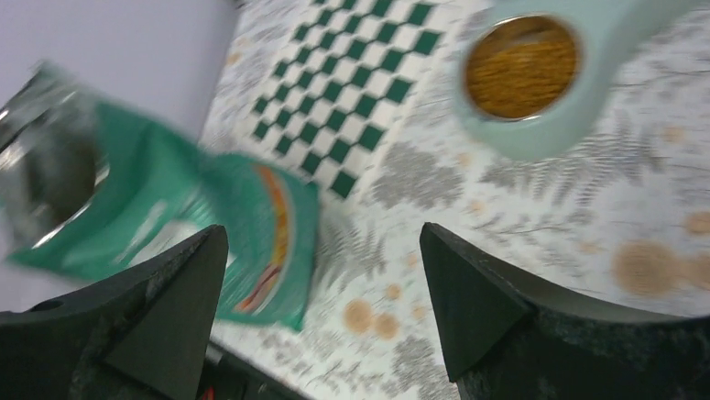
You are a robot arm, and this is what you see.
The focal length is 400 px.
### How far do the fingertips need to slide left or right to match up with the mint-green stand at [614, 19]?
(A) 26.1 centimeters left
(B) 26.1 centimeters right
B

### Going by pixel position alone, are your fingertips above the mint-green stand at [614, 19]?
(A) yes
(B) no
B

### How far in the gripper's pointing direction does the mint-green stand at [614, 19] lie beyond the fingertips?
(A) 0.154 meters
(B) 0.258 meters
B

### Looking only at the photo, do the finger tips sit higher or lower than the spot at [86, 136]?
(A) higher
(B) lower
B

